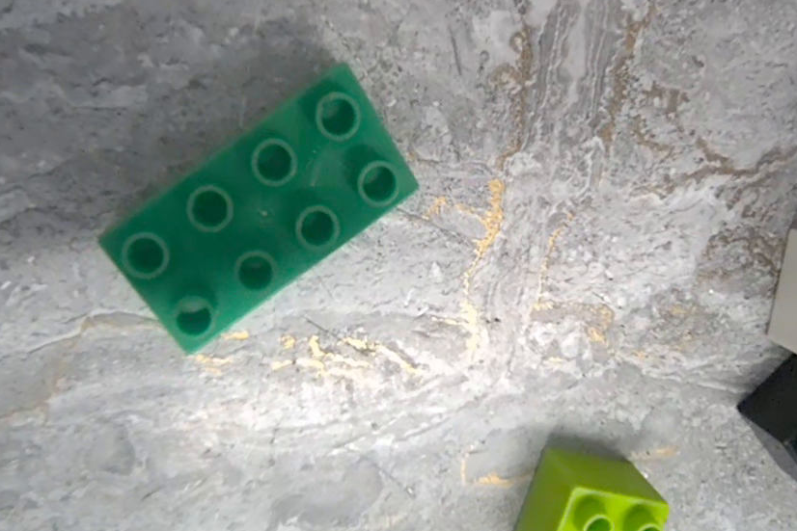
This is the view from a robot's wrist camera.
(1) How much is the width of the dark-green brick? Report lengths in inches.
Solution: 1.2 inches
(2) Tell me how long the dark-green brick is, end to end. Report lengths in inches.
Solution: 2.5 inches
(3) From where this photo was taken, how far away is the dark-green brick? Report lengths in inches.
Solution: 5.5 inches
